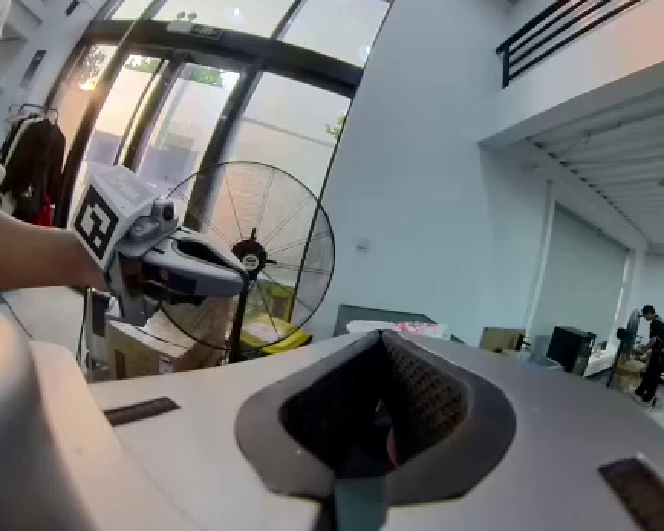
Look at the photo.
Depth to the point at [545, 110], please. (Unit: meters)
0.889 meters

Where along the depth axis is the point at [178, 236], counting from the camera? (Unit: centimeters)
25.9 centimeters

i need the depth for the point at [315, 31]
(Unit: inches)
61.3 inches

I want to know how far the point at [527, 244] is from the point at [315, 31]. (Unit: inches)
120.1 inches

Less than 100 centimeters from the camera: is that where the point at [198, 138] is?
no

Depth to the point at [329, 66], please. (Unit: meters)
1.615 meters

